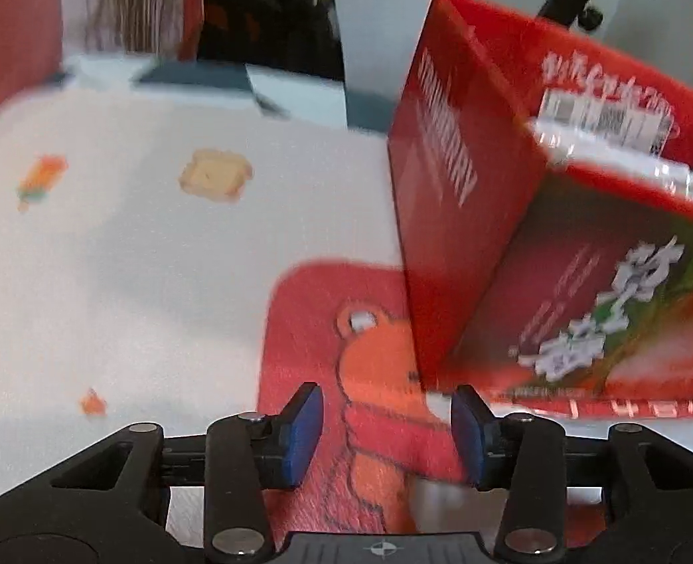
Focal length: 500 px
Query: Now find how far the spot at (x=409, y=361) is from the spot at (x=181, y=109).
[1] 12.9 cm [2] 25.8 cm [3] 51.9 cm
Result: 2
Query: Work out how far the spot at (x=599, y=334) is from the camera's viewpoint.
[1] 19.0 cm [2] 11.5 cm
Result: 1
Query: Which is nearer to us in this shot, the spot at (x=521, y=75) or the spot at (x=507, y=398)?
[1] the spot at (x=521, y=75) [2] the spot at (x=507, y=398)
Result: 2
Query: From this vantage point, how far off is the spot at (x=181, y=109)?
[1] 75.1 cm [2] 35.0 cm
Result: 2
